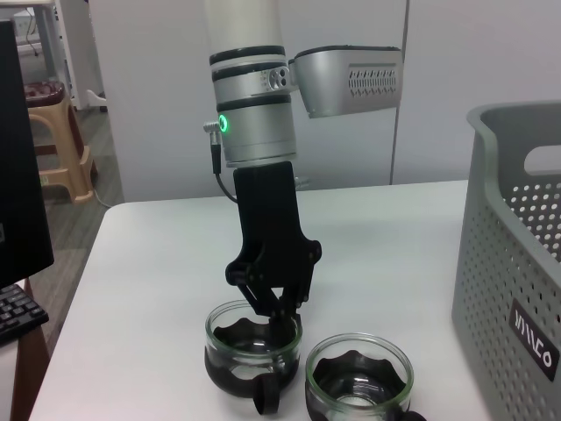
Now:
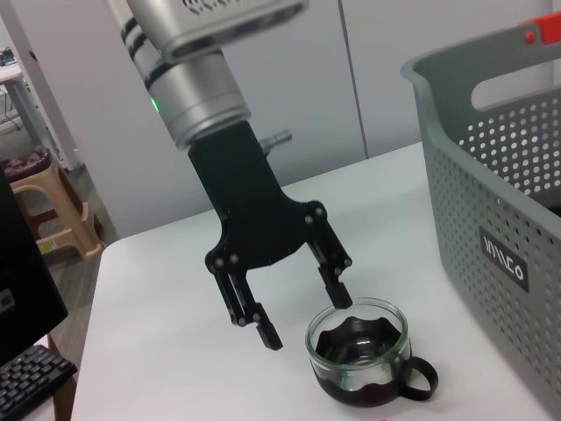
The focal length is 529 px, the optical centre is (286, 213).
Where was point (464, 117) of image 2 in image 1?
[512, 177]
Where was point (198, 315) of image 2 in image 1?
[193, 304]
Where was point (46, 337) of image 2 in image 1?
[25, 278]
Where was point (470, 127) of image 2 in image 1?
[515, 188]
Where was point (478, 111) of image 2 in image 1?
[528, 174]
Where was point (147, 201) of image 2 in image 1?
[162, 170]
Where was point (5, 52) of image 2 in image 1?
out of view
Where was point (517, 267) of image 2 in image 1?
[547, 353]
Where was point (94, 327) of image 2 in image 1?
[84, 289]
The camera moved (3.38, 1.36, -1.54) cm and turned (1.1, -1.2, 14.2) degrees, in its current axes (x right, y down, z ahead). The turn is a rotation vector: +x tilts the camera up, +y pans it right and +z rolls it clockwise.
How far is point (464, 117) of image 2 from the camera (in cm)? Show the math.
Same point in image 1: (512, 177)
Lens distortion: small
Without the rotation = (512, 177) rotated by (-1.1, 1.2, -14.2) degrees = (510, 131)
Parallax in x = 510 - 464 = 46 px
Pixels from centre = 510 - 286 = 224 px
Depth = (focal length · move right - pixels from centre · move ahead) / parallax = (529 · 3.38 - 224 · (-1.54)) / 46 = (1788.02 - (-344.96)) / 46 = 2132.98 / 46 = 46.4 cm
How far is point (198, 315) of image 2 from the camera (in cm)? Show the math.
Same point in image 1: (193, 304)
Lens distortion: small
Without the rotation = (193, 304) rotated by (-1.1, 1.2, -14.2) degrees = (230, 333)
Parallax in x = 230 - 198 = 32 px
Pixels from centre = 230 - 286 = -56 px
Depth = (focal length · move right - pixels from centre · move ahead) / parallax = (529 · 3.38 - (-56) · (-1.54)) / 32 = (1788.02 - 86.24) / 32 = 1701.78 / 32 = 53.2 cm
